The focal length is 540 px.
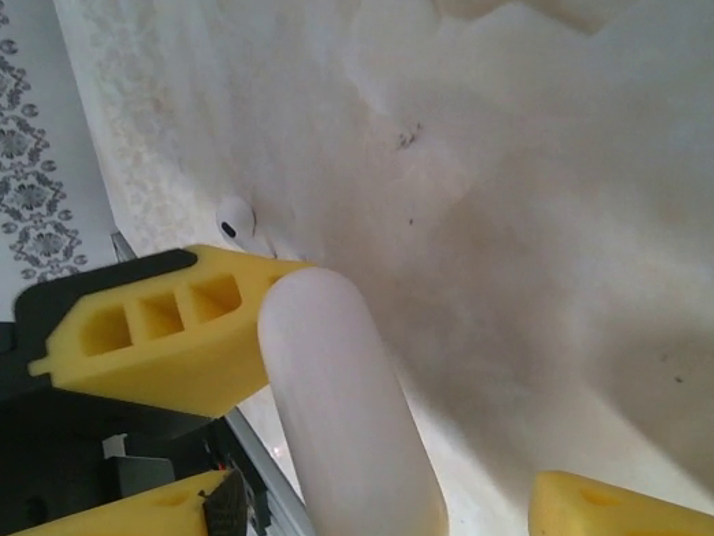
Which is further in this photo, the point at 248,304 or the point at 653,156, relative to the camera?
the point at 248,304

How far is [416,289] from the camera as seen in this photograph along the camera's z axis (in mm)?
142

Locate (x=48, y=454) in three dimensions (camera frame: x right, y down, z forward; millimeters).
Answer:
(-70, 42, 122)

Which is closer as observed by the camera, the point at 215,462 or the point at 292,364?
the point at 292,364

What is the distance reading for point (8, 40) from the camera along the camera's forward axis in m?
0.537

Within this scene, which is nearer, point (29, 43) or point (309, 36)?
point (309, 36)

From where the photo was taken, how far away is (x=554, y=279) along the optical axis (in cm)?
10.1

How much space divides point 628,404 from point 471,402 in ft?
0.156

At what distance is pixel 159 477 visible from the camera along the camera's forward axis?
0.482 ft

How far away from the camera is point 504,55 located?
97mm

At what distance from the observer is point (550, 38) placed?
0.088 m

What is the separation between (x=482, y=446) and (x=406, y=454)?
2.33 inches

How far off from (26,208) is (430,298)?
1.996 feet

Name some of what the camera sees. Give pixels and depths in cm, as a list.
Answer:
- counter (561, 166): 9.3 cm
- charging case (350, 425): 8.6 cm

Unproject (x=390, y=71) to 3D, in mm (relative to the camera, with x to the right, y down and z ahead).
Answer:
(8, -45, 125)

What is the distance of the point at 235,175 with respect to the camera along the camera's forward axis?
0.233m

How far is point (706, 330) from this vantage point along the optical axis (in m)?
0.078

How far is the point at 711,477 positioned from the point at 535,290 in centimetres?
4.4
